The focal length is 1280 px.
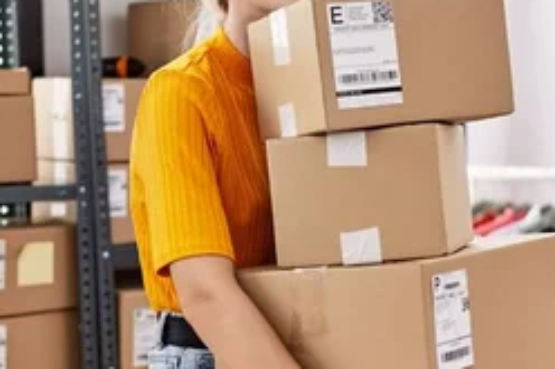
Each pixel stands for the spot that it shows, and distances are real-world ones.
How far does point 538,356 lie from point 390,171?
11.9 inches

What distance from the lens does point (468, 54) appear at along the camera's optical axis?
1.48 metres

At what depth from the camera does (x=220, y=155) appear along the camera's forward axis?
5.15ft

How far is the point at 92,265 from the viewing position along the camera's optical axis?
2.59m

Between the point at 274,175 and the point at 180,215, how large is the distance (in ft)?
0.39

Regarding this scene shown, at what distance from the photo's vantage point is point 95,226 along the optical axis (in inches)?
102

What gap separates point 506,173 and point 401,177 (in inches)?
73.7

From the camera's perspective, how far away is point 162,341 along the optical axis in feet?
5.46

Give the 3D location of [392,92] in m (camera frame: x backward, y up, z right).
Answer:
(-1.43, 0.10, 0.13)

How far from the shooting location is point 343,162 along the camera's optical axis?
144 cm

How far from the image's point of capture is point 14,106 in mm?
2523

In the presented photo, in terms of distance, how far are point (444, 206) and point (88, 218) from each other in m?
1.30

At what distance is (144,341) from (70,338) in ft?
0.50

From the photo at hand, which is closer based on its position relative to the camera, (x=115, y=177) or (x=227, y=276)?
(x=227, y=276)

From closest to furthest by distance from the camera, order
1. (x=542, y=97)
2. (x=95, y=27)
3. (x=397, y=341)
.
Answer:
(x=397, y=341), (x=95, y=27), (x=542, y=97)

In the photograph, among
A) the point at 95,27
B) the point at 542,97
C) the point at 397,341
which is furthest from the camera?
the point at 542,97

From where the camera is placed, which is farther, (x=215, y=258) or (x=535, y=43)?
(x=535, y=43)

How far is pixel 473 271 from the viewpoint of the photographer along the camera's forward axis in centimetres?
142

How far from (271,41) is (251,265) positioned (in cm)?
29

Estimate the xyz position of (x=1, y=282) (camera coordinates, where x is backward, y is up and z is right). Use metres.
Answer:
(-2.50, -0.19, -0.54)

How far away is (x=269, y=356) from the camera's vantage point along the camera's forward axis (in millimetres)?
1417

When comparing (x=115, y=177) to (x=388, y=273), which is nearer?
(x=388, y=273)

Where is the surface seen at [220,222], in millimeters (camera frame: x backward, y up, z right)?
(-1501, -45, -67)
